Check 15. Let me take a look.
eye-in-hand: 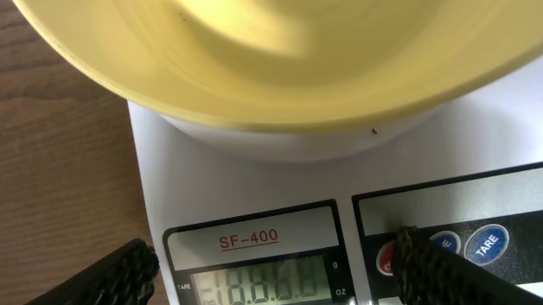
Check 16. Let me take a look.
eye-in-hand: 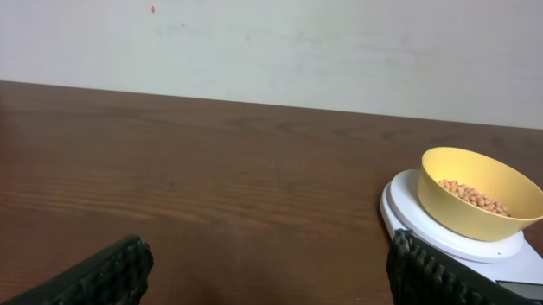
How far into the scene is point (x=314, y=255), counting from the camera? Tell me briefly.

Looks like 11.4 inches.

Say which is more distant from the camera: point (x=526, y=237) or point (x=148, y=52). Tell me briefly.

Point (x=148, y=52) is deeper.

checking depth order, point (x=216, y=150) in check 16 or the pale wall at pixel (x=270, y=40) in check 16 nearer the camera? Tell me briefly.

Closer: point (x=216, y=150) in check 16

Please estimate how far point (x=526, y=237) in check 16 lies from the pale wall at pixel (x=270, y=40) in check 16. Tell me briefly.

They're about 19.5 inches apart.

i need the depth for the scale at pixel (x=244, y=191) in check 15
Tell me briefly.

The depth is 4.0 inches.

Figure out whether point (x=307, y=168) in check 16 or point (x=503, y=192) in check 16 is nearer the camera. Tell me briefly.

It's point (x=503, y=192) in check 16.

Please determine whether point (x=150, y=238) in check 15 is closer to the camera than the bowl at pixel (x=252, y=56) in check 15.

no

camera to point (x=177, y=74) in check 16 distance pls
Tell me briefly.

22.6 inches, roughly.

